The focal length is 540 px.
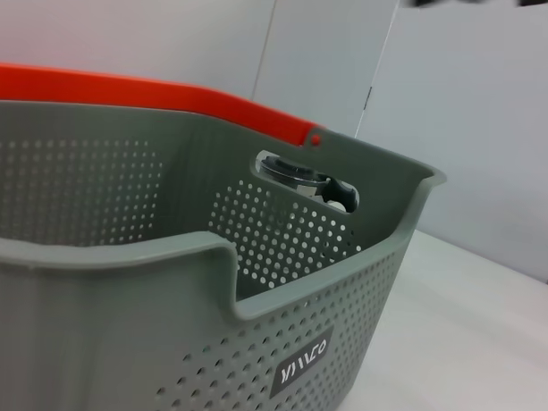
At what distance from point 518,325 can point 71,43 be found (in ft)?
1.911

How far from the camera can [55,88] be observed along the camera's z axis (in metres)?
0.392

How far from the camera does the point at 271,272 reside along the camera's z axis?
0.508m

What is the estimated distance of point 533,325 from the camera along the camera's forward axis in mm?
683

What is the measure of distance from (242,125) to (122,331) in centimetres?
35.9

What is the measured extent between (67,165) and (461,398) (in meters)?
0.387

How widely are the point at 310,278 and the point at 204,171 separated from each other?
28.8 centimetres

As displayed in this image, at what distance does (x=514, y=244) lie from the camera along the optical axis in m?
0.877

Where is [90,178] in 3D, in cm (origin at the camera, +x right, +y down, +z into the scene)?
(-14.9, -2.2, 44.5)

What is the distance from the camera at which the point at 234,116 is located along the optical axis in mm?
507

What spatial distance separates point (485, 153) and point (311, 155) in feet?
1.681

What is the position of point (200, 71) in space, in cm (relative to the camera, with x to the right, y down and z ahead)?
(-7.7, -14.1, 57.2)

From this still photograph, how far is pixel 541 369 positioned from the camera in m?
0.577

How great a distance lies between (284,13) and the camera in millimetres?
660

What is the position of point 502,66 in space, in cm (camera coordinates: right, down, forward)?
(35.3, -21.5, 85.5)

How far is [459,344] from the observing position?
22.86 inches

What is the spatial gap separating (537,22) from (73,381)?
0.863 m

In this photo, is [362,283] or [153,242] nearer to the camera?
[153,242]

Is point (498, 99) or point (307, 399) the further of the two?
point (498, 99)

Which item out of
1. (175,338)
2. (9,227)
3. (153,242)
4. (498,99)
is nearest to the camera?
(153,242)

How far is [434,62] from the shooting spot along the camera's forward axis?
91.1 centimetres

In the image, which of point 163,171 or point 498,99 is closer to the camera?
point 163,171

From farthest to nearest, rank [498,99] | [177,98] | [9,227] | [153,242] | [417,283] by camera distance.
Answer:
[498,99]
[417,283]
[177,98]
[9,227]
[153,242]
